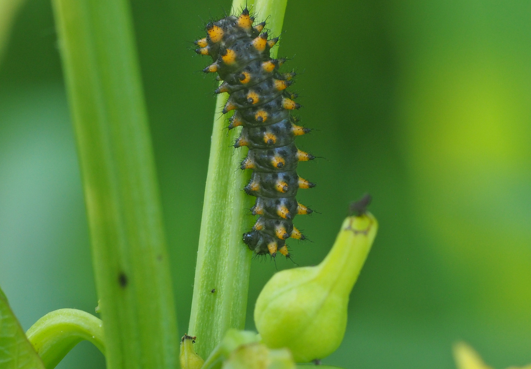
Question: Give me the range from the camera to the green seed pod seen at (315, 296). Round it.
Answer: 5 centimeters

